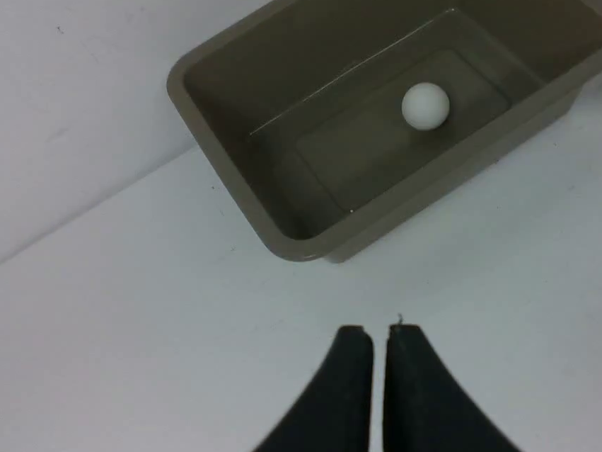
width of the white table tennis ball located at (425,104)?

~0.039 metres

